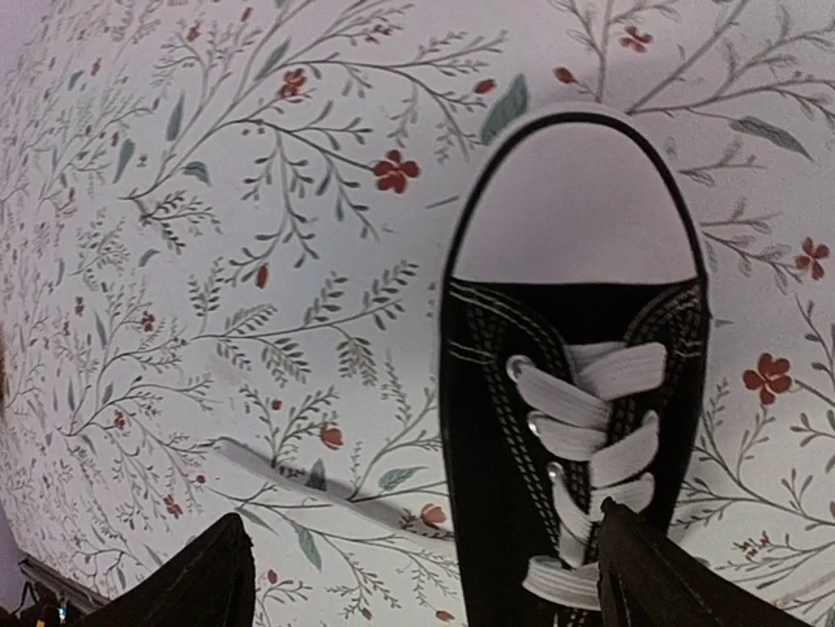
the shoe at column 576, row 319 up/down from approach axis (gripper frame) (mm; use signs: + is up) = 39
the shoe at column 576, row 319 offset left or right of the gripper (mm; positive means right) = 39
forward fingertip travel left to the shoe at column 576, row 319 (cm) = 3.5
